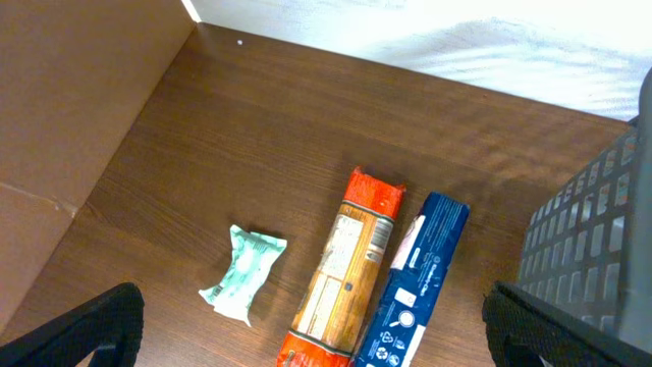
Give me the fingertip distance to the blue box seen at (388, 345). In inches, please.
Approximately 12.3 in.
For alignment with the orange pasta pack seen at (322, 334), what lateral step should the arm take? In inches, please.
My estimate is 0.2 in to the left.
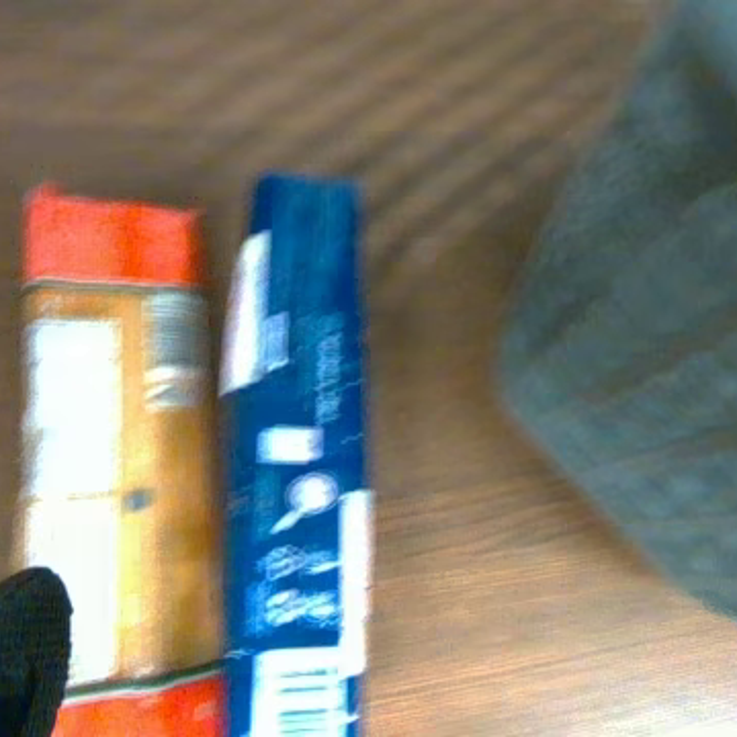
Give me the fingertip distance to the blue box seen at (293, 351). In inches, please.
Approximately 8.6 in.
